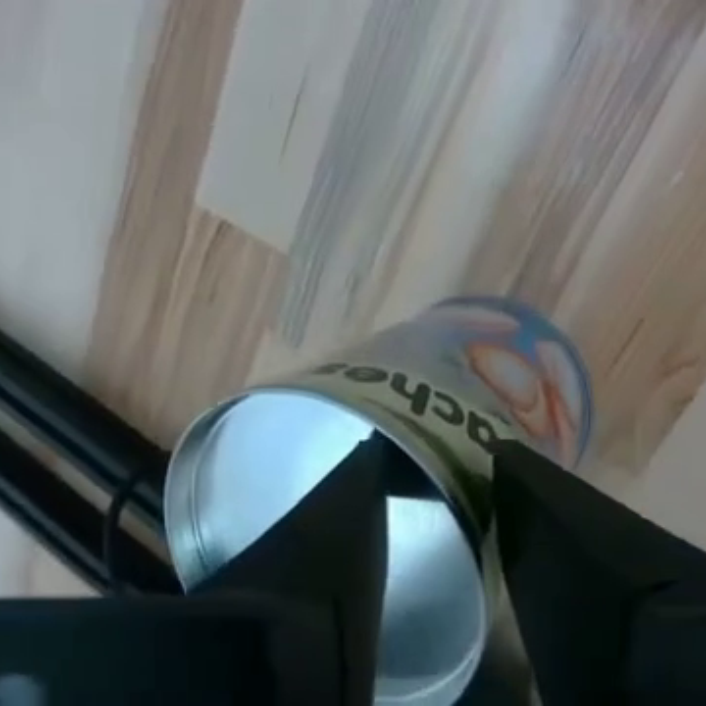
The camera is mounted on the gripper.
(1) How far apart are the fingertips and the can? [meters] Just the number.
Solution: 0.030
